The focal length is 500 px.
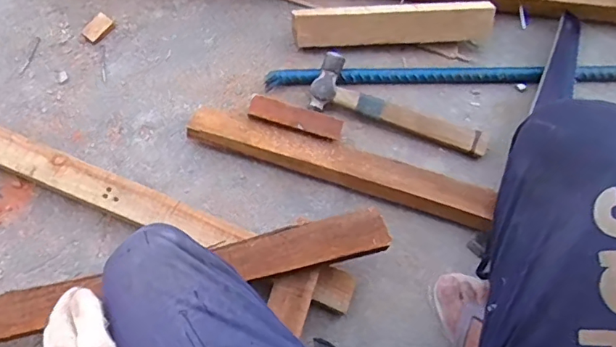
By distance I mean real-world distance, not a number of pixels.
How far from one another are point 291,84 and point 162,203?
0.299 metres

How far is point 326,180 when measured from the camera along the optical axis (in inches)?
31.22

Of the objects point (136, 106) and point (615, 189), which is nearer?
point (615, 189)

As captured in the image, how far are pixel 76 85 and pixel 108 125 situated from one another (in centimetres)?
9.6

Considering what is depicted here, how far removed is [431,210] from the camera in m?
0.785

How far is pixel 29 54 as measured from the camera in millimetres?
826

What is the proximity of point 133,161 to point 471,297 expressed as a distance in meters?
0.558

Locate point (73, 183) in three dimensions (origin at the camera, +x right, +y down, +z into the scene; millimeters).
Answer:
(-353, 15, 725)

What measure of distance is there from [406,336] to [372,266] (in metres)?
0.109

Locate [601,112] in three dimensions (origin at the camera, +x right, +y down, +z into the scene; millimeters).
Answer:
(235, -50, 424)

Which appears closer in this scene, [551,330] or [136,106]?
[551,330]

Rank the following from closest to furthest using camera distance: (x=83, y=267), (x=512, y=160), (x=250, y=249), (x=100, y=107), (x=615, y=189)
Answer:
(x=615, y=189)
(x=512, y=160)
(x=250, y=249)
(x=83, y=267)
(x=100, y=107)

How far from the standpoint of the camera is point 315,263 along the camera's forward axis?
66.7 cm

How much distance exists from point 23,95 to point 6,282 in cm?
31.0

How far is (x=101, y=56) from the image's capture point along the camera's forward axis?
0.839m

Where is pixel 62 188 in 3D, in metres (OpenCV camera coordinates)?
(-0.368, 0.022, 0.719)

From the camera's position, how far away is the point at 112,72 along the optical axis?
32.68 inches

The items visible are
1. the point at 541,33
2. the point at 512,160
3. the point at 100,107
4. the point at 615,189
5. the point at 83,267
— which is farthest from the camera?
the point at 541,33

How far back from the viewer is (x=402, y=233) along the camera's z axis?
2.596 feet

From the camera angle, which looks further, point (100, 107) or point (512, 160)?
point (100, 107)

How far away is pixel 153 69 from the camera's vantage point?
0.843 metres

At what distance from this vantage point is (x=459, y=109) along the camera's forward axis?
0.889 metres

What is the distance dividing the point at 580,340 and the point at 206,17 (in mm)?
741
